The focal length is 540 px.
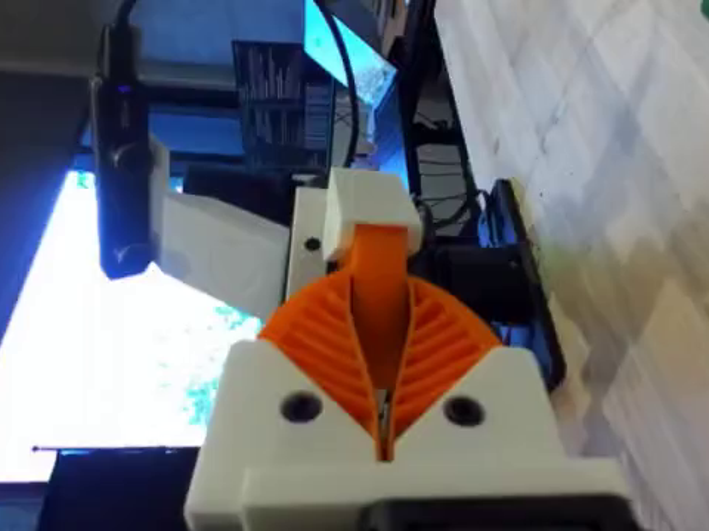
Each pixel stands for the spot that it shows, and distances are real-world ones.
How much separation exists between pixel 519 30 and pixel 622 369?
0.335 m

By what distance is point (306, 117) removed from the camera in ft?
6.839

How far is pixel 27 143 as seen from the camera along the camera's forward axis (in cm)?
319.0

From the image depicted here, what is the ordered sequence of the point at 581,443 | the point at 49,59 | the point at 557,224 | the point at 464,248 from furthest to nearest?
the point at 49,59
the point at 464,248
the point at 557,224
the point at 581,443

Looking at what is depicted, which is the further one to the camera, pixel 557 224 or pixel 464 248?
pixel 464 248

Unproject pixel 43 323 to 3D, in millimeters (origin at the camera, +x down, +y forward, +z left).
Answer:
(297, 2789, 1583)

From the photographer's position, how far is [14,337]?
271.3 centimetres

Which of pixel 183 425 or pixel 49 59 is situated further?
pixel 49 59

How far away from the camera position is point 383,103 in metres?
1.192

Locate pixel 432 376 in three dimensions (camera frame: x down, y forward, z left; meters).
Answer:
(0.031, 0.149, -0.021)

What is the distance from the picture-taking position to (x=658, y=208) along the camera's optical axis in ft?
0.942

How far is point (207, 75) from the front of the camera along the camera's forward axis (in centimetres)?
338.9

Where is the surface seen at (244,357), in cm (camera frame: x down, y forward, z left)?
(2.5, 14.5, 2.9)

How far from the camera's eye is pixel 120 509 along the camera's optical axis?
5.662ft

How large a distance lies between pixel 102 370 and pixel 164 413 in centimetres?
38.3

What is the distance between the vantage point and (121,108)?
0.290 m

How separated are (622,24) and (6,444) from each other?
2.928 metres

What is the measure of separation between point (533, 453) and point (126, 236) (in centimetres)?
27.6

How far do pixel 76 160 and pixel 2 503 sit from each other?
6.230 ft

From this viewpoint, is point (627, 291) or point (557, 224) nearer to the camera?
point (627, 291)

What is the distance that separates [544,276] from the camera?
42.0cm

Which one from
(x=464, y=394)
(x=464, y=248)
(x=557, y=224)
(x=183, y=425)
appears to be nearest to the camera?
(x=464, y=394)

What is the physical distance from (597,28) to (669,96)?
0.347 feet
